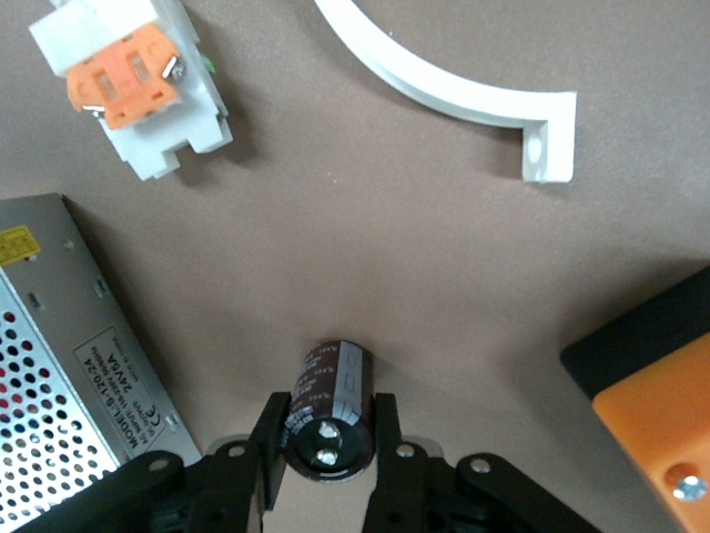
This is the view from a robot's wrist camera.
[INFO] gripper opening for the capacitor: 26 mm
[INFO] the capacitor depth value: 129 mm
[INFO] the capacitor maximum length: 49 mm
